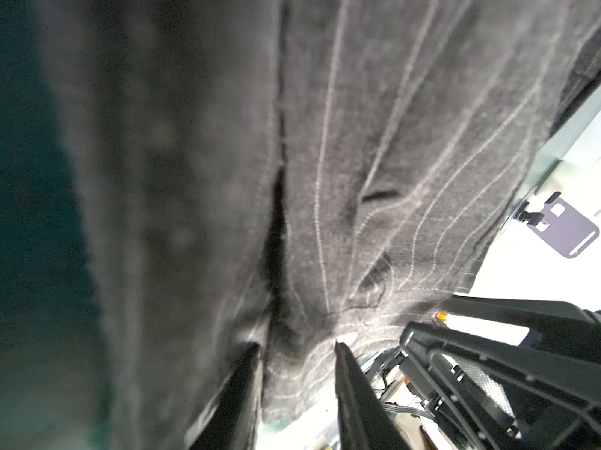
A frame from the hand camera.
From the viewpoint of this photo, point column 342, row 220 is 7.9 cm away.
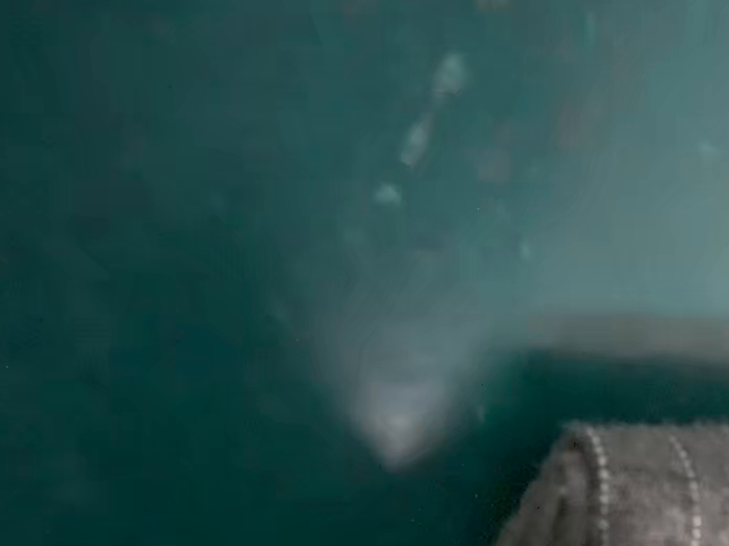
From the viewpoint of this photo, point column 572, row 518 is 7.0 cm away.
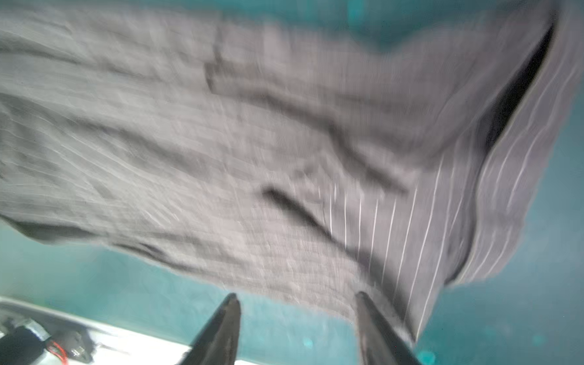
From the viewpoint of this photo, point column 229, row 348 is 8.3 cm away.
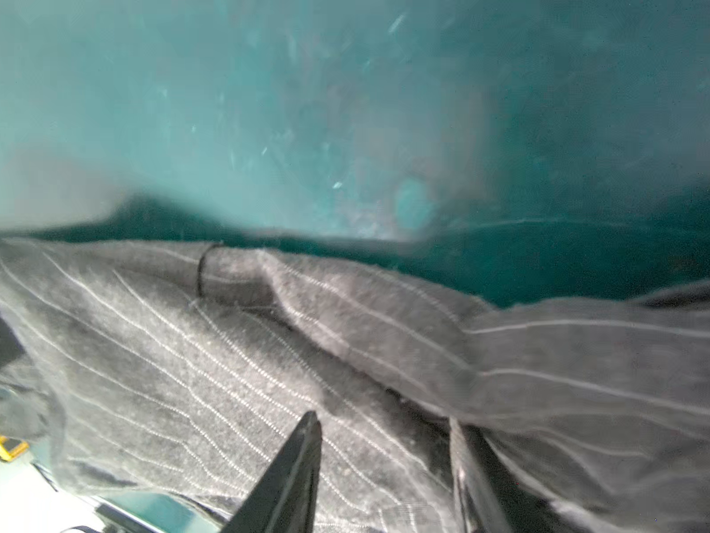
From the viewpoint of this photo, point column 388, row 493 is 10.0 cm away.
